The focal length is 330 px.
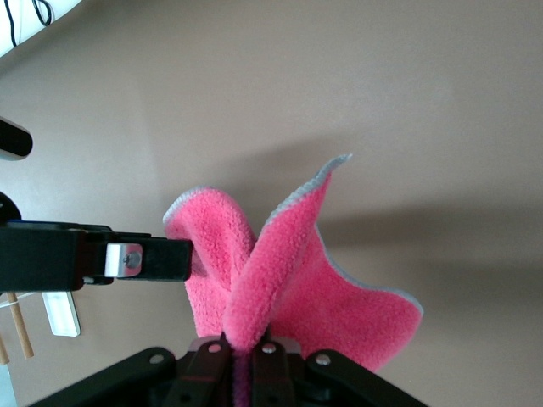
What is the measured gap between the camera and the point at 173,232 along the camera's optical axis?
19.6 cm

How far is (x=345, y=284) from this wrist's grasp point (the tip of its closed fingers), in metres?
0.055

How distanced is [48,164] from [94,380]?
0.745m

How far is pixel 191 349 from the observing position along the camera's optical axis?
0.393 ft

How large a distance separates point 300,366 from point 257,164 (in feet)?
1.197

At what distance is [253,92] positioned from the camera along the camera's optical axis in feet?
1.458

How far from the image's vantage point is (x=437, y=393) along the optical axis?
0.394 m

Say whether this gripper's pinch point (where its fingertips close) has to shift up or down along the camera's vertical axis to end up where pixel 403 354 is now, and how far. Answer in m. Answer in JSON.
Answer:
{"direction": "down", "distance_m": 0.127}

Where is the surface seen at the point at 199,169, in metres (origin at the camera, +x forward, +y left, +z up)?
(0.507, 0.114, 0.055)

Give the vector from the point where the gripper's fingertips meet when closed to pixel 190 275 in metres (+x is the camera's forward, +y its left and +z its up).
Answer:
(0.025, 0.037, 0.019)

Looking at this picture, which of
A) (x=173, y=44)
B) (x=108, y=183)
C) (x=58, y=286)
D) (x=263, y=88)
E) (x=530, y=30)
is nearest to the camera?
(x=58, y=286)

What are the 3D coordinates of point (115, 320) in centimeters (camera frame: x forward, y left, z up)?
(67.2, 32.6, -24.0)

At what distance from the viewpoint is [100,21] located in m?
0.556

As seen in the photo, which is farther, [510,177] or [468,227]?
[468,227]

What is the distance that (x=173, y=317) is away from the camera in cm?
58.9

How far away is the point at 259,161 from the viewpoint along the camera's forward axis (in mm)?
457

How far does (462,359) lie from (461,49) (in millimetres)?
341

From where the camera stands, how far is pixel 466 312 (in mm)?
365

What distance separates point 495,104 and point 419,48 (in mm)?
96

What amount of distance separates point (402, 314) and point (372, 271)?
23.4cm

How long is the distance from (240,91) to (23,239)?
34.3 cm

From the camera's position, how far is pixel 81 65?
595mm

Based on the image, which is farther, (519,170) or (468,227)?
(468,227)

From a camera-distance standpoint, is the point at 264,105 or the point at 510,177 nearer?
the point at 510,177

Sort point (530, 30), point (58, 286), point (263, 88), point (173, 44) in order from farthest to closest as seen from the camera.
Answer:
point (173, 44), point (263, 88), point (530, 30), point (58, 286)

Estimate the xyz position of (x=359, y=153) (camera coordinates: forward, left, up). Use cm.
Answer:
(39.3, -10.2, 6.1)

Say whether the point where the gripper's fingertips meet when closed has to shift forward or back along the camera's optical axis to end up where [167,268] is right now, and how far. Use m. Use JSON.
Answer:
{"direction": "forward", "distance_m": 0.027}
